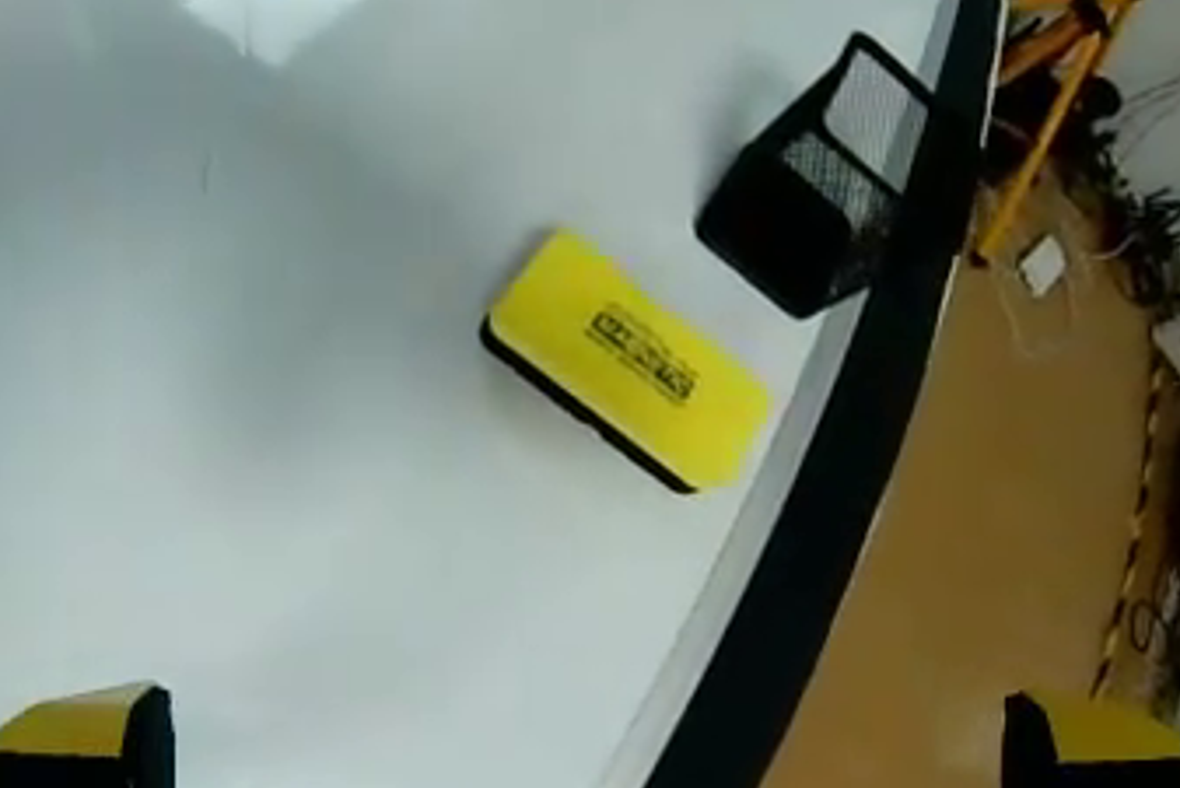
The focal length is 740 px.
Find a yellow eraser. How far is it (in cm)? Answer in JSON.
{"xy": [575, 323], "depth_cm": 26.9}
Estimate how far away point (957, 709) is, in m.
1.281
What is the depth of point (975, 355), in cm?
153.6
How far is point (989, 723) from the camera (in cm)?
130.2
